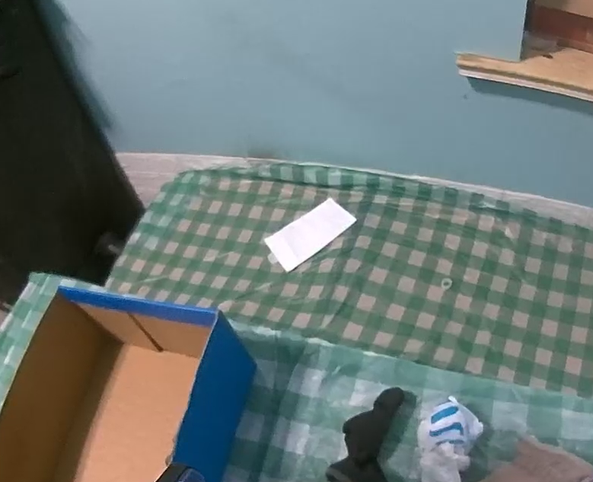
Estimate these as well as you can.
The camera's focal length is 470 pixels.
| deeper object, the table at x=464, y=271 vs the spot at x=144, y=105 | the spot at x=144, y=105 |
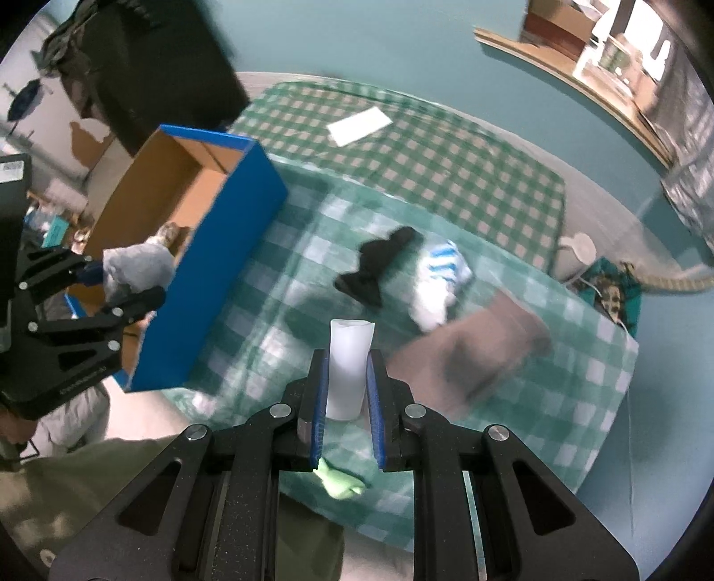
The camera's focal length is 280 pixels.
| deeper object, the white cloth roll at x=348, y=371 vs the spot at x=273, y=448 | the white cloth roll at x=348, y=371 |
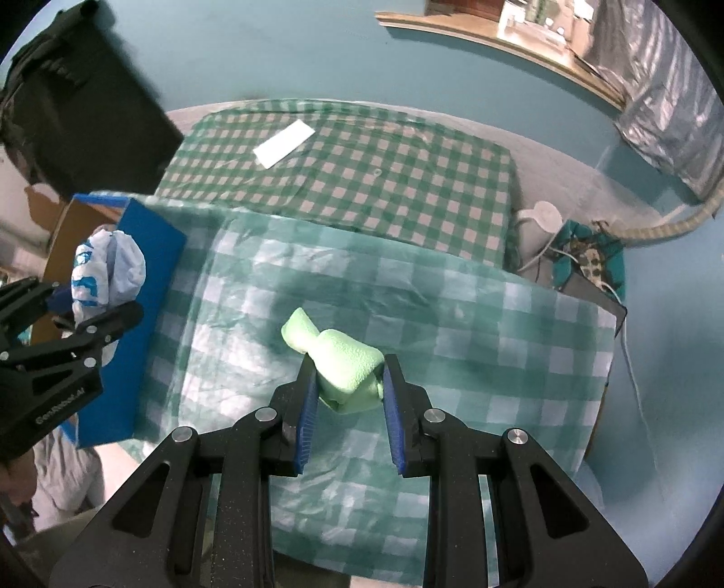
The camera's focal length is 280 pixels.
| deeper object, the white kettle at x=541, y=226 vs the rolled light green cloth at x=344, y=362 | the white kettle |
